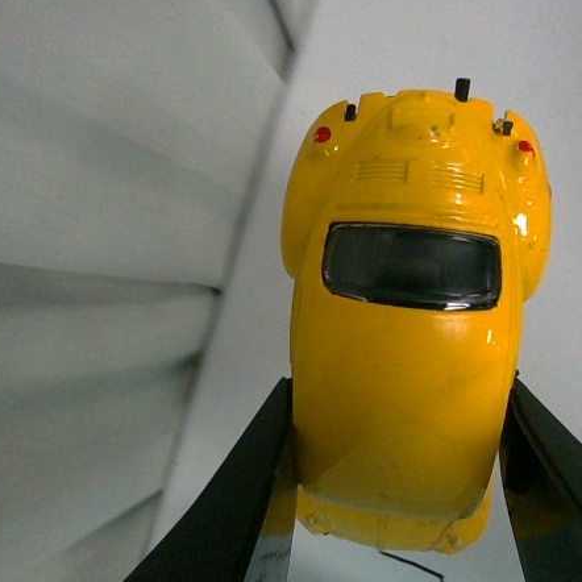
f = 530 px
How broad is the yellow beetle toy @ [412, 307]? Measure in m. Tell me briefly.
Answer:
The real width of the yellow beetle toy @ [412, 307] is roughly 0.036m.
